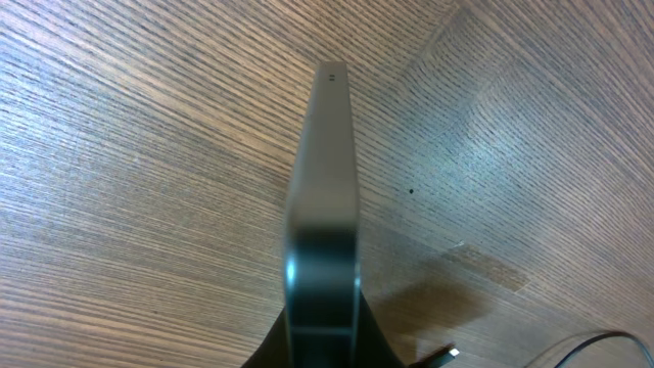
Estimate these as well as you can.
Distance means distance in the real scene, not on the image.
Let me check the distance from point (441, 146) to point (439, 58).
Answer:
4.4 cm.
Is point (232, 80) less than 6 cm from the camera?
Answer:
No.
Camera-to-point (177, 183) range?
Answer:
15.1 cm.
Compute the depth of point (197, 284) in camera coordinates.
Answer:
18.8 cm.
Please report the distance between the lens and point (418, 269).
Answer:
21.6 cm.
